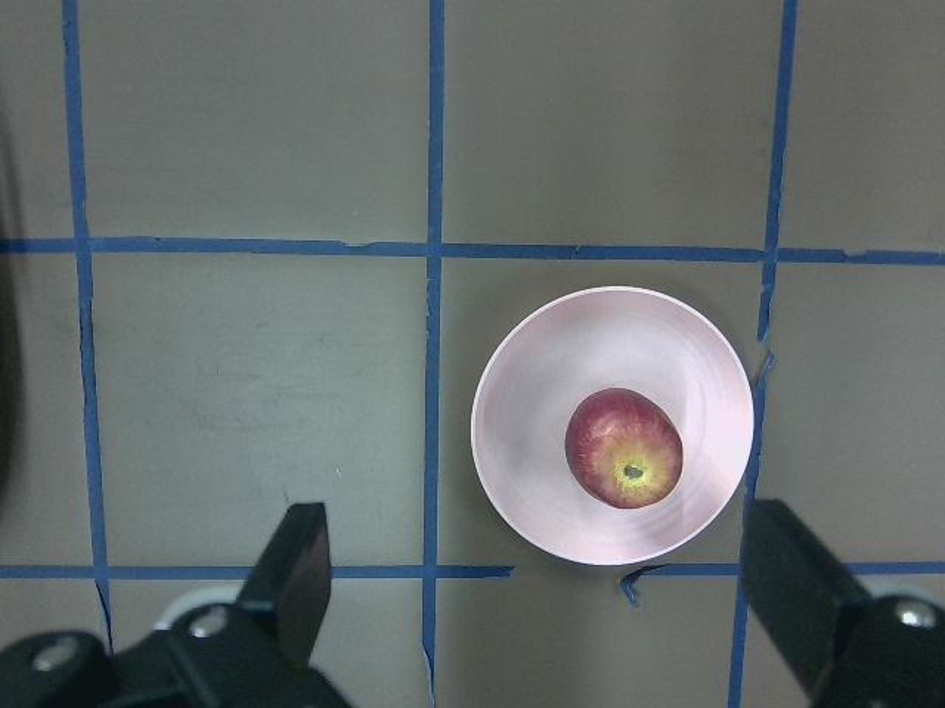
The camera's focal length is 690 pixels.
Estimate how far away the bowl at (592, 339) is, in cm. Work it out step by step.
Real size ≈ 19.6 cm
Edge pixels: (471, 425), (752, 425)
Size in pixels = 752 − 471 = 281 px
Distance = focal length × real size / size in pixels = 690 × 19.6 / 281 = 48.1 cm
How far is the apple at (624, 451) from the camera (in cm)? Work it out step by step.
Real size ≈ 7.8 cm
Edge pixels: (578, 405), (666, 493)
Size in pixels = √((666 − 578)² + (493 − 405)²) = 124 px
Distance = focal length × real size / size in pixels = 690 × 7.8 / 124 = 43.4 cm
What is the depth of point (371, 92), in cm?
46.2
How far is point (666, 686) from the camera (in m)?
0.53
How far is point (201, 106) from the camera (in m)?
0.46
